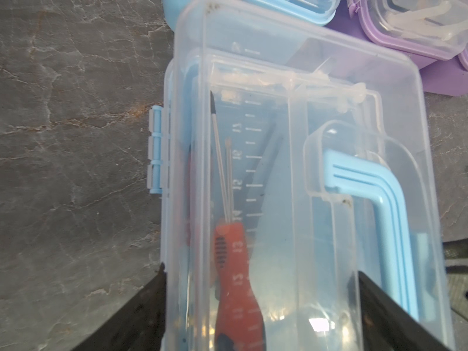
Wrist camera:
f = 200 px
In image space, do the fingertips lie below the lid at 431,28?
Yep.
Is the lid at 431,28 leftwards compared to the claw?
nope
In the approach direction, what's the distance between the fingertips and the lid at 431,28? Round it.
About 18 cm, forward only.
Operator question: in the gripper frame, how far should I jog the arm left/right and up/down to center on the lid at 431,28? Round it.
Shift 18 cm right and 12 cm up.
